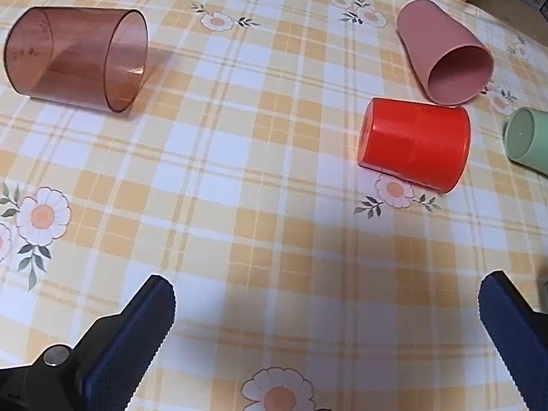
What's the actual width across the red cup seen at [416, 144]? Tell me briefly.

Roughly 7.3 centimeters.

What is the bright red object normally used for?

It is normally used for holding drinks.

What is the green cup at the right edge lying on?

The green cup is lying on a checked tablecloth with flowers on it.

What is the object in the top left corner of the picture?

A see-through brownish cup

